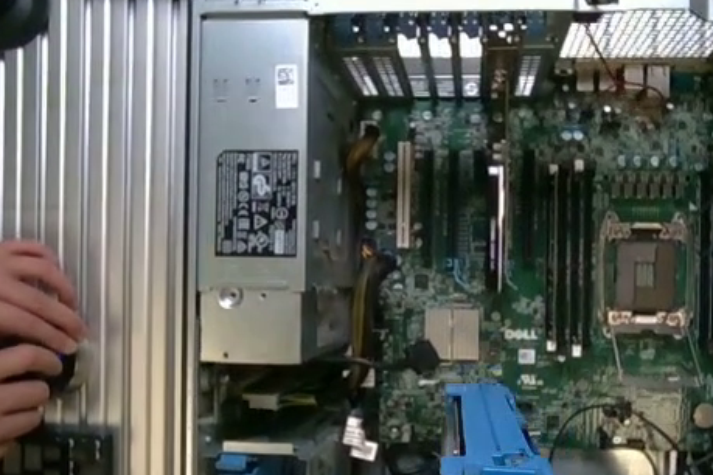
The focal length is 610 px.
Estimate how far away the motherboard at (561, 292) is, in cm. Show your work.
Actual size: about 29.3 cm
Endpoints: (561, 90), (561, 444)
Size in pixels = 444 - 90 = 354 px
Distance from the camera = focal length * actual size / size in pixels = 610 * 29.3 / 354 = 50.5 cm
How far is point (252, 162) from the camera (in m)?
0.368
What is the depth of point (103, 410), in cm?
55.1
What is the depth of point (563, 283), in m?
0.501
